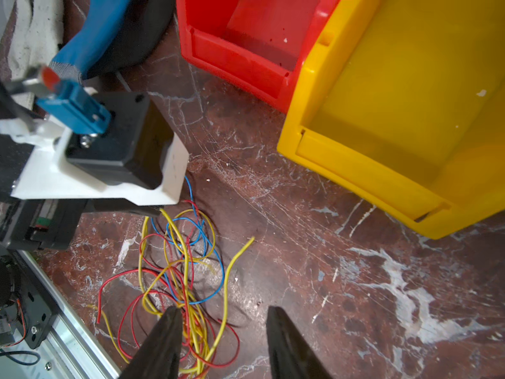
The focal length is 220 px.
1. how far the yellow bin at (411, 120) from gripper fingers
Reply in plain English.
The gap is 19.4 cm.
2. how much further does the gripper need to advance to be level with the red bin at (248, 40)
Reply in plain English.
Something like 19.2 cm.
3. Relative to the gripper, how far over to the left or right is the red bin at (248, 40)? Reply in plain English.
Looks like 2.2 cm right.
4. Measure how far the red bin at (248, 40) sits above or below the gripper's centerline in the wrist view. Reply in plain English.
11.9 cm up.
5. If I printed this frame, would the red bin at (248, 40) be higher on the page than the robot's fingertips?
Yes.
